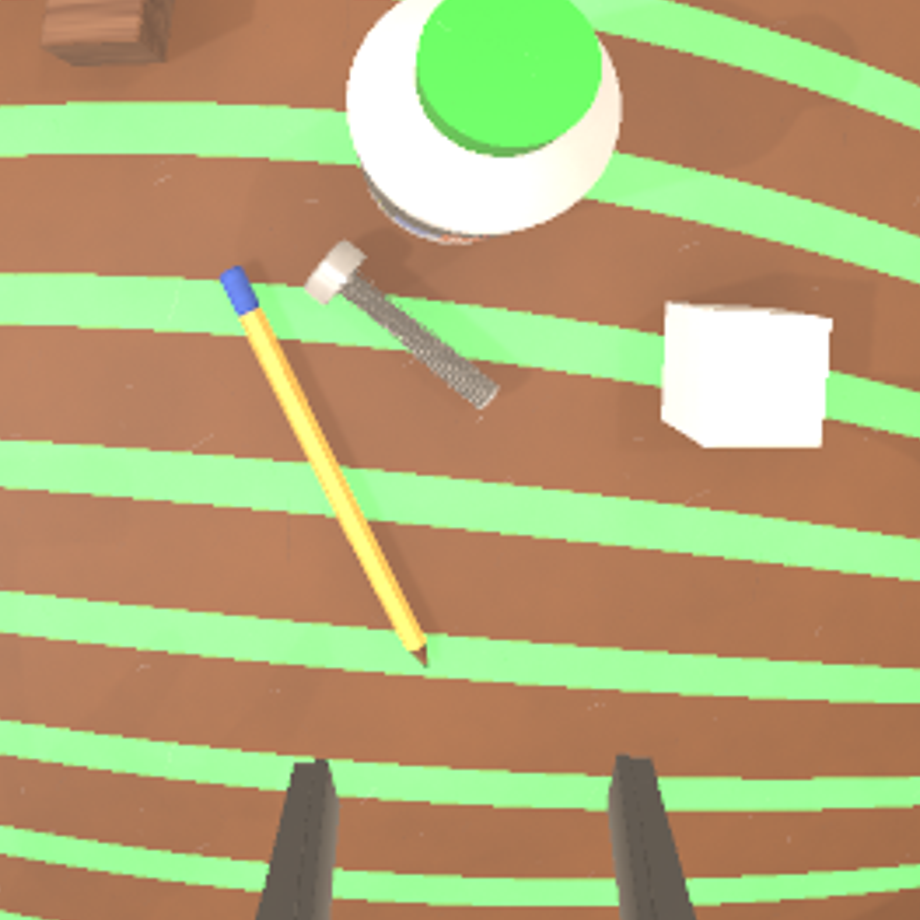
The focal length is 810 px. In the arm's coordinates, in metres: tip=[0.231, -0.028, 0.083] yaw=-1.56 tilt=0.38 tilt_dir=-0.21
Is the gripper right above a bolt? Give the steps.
Bolt: pixel (341, 278)
Spot straight below the gripper: (431, 514)
Gap right in the image ~ -0.024 m
Gap up in the image ~ 0.075 m
Image right, in the arm's axes = (cos(yaw), sin(yaw)) = (cos(-1.56), sin(-1.56)) = (0.011, -1.000)
Image up, in the arm's axes = (-sin(yaw), cos(yaw)) = (1.000, 0.011)
Move = gap right * image right + gap up * image up = -0.024 * (0.011, -1.000) + 0.075 * (1.000, 0.011) = (0.075, 0.025) m
Target = tip + move = (0.231, -0.028) + (0.075, 0.025) = (0.306, -0.003) m
Distance to move = sqrt(0.075**2 + 0.025**2) = 0.079 m
Lined up (within 0.02 m)? 0.079 >= 0.02, so no
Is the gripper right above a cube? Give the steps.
Cube: pixel (746, 376)
Spot straight below the gripper: (431, 514)
Gap right in the image ~ 0.088 m
Gap up in the image ~ 0.049 m
Image right, in the arm's axes = (cos(yaw), sin(yaw)) = (cos(-1.56), sin(-1.56)) = (0.011, -1.000)
Image up, in the arm's axes = (-sin(yaw), cos(yaw)) = (1.000, 0.011)
Move = gap right * image right + gap up * image up = 0.088 * (0.011, -1.000) + 0.049 * (1.000, 0.011) = (0.050, -0.087) m
Target = tip + move = (0.231, -0.028) + (0.050, -0.087) = (0.281, -0.115) m
Distance to move = sqrt(0.050**2 + (-0.087)**2) = 0.100 m
Lined up (within 0.02 m)? 0.100 >= 0.02, so no
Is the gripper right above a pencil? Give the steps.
Pencil: pixel (323, 460)
Spot straight below the gripper: (431, 514)
Gap right in the image ~ -0.033 m
Gap up in the image ~ 0.021 m
Image right, in the arm's axes = (cos(yaw), sin(yaw)) = (cos(-1.56), sin(-1.56)) = (0.011, -1.000)
Image up, in the arm's axes = (-sin(yaw), cos(yaw)) = (1.000, 0.011)
Move = gap right * image right + gap up * image up = -0.033 * (0.011, -1.000) + 0.021 * (1.000, 0.011) = (0.021, 0.033) m
Target = tip + move = (0.231, -0.028) + (0.021, 0.033) = (0.252, 0.005) m
Distance to move = sqrt(0.021**2 + 0.033**2) = 0.039 m
Lined up (within 0.02 m)? 0.039 >= 0.02, so no
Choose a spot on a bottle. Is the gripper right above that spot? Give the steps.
Bottle: pixel (491, 96)
Spot straight below the gripper: (431, 514)
Gap right in the image ~ 0.007 m
Gap up in the image ~ 0.106 m
Image right, in the arm's axes = (cos(yaw), sin(yaw)) = (cos(-1.56), sin(-1.56)) = (0.011, -1.000)
Image up, in the arm's axes = (-sin(yaw), cos(yaw)) = (1.000, 0.011)
Move = gap right * image right + gap up * image up = 0.007 * (0.011, -1.000) + 0.106 * (1.000, 0.011) = (0.106, -0.006) m
Target = tip + move = (0.231, -0.028) + (0.106, -0.006) = (0.337, -0.034) m
Distance to move = sqrt(0.106**2 + (-0.006)**2) = 0.106 m
Lined up (within 0.02 m)? 0.106 >= 0.02, so no
